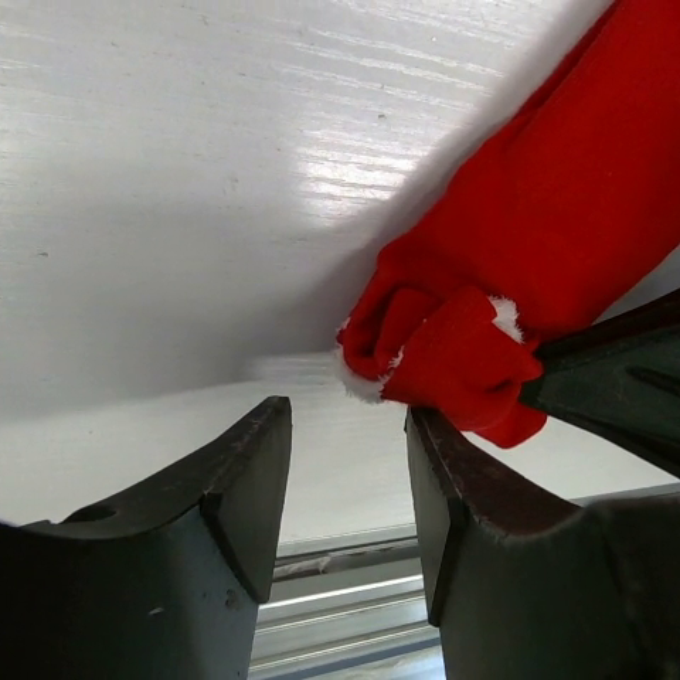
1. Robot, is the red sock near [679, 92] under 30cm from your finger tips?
yes
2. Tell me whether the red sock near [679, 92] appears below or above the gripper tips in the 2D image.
above
